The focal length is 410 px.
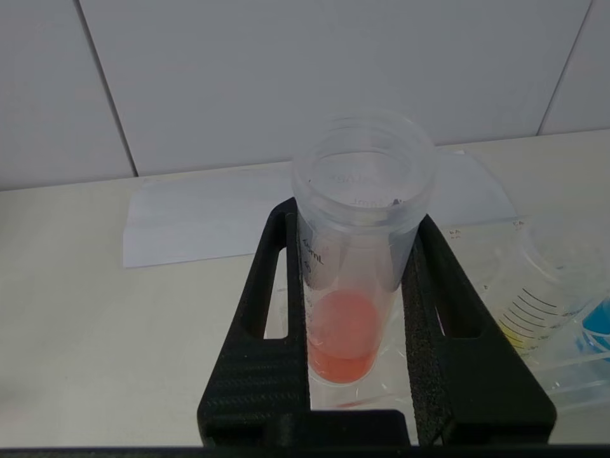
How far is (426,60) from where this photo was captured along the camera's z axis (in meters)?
0.346

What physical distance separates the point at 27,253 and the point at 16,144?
97 millimetres

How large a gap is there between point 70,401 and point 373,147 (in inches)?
8.54

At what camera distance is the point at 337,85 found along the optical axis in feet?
1.140

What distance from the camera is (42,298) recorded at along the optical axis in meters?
0.273

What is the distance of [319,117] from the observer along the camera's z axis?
1.202 feet

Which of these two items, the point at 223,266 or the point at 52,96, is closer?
the point at 223,266

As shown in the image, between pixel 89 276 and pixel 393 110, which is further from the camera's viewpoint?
pixel 393 110

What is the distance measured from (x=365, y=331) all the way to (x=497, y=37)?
325 millimetres

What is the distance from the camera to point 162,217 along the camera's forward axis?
12.74 inches

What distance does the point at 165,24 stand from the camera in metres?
0.295

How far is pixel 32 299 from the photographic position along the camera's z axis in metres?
0.273

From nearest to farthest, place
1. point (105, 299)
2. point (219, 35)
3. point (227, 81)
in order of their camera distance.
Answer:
point (105, 299) < point (219, 35) < point (227, 81)

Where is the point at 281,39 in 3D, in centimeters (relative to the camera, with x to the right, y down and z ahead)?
(-1.8, -14.6, 31.5)

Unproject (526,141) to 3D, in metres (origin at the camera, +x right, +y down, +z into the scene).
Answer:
(0.226, -0.089, 0.409)

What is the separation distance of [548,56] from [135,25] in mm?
349

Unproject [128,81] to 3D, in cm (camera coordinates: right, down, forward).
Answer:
(-13.6, -11.4, 31.8)

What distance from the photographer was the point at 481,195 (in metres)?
0.344

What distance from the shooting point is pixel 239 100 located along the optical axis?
1.124ft

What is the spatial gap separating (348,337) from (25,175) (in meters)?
0.349

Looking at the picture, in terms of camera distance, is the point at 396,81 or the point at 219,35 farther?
the point at 396,81

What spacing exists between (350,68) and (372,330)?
10.62 inches

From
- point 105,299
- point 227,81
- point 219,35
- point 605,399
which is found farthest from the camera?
point 227,81
